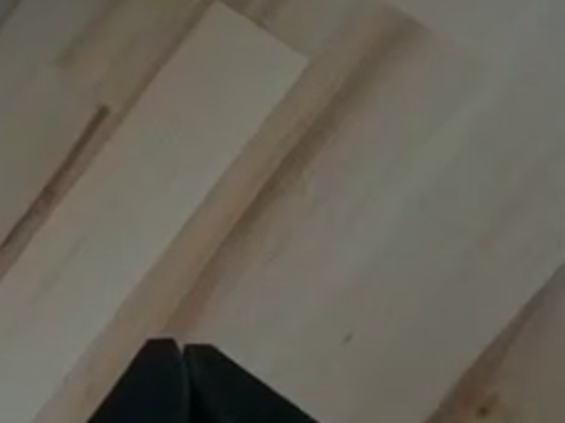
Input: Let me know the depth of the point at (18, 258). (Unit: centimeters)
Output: About 27.9 cm from the camera.
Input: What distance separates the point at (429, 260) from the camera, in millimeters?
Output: It's 239 mm away.
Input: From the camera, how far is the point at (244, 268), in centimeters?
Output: Depth: 25.4 cm.
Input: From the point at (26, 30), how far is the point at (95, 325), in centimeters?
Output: It comes to 11.8 cm.
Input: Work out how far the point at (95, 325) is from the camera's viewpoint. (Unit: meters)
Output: Maybe 0.265 m.
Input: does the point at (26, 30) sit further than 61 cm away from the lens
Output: No
